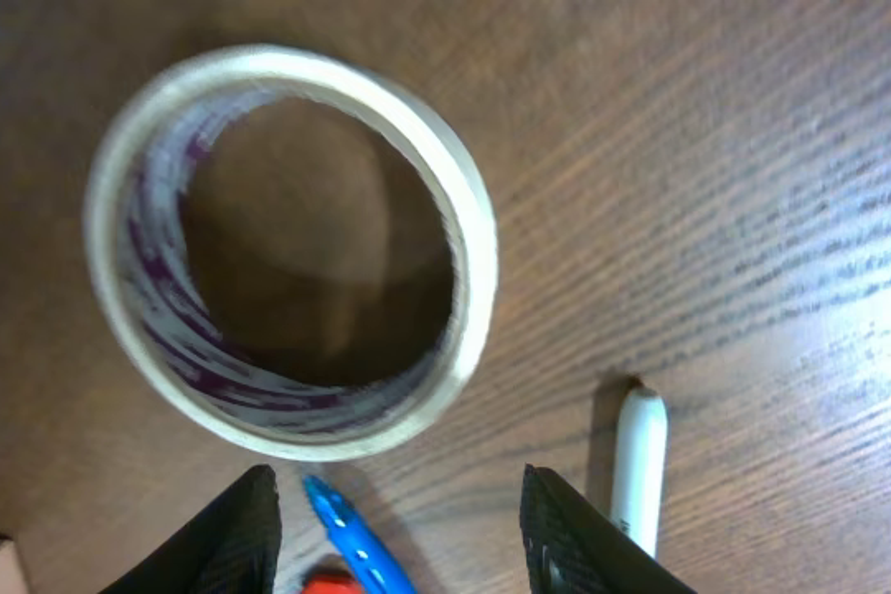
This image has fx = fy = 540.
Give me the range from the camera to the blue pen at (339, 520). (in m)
0.158 meters.
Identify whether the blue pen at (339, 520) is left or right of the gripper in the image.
Left.
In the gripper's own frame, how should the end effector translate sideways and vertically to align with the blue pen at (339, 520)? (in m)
Left by 0.019 meters, down by 0.055 meters.
